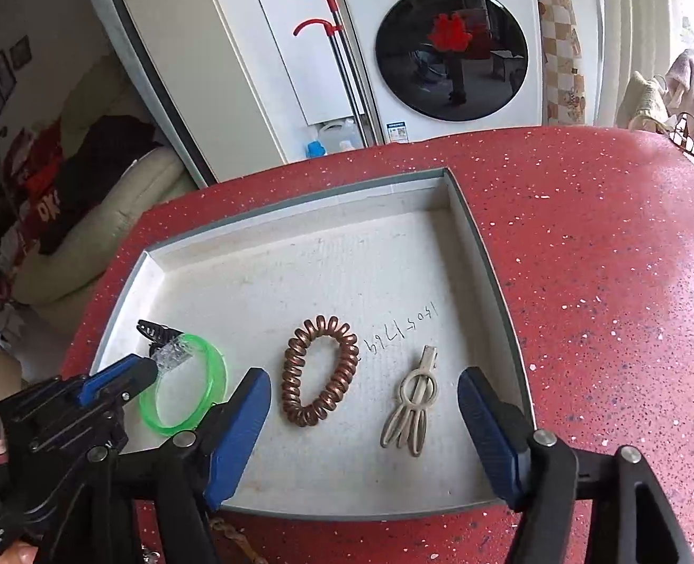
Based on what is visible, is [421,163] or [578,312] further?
[421,163]

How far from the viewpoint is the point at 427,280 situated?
7.94 inches

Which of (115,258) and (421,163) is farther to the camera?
(115,258)

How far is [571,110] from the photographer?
2.843 feet

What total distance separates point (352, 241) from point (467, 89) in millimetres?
976

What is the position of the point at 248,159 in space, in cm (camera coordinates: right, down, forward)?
(-30.6, -37.5, 92.1)

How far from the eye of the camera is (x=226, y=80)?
2.335ft

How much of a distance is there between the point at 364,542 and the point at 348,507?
0.067 feet

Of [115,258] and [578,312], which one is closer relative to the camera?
[578,312]

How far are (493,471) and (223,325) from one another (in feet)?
0.68

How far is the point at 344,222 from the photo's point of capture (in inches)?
10.11

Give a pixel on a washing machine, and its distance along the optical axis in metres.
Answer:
(445, 51), 0.803 metres

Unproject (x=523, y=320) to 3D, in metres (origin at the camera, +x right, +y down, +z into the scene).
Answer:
(0.102, 0.022, 0.168)

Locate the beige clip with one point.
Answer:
[414,405]

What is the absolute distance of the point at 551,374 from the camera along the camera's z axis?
14.3 cm

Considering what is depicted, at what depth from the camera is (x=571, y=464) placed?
0.06 m

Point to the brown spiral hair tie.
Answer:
[318,370]

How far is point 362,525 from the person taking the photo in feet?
0.41

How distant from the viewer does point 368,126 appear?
106.4cm

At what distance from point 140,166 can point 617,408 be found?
1161mm
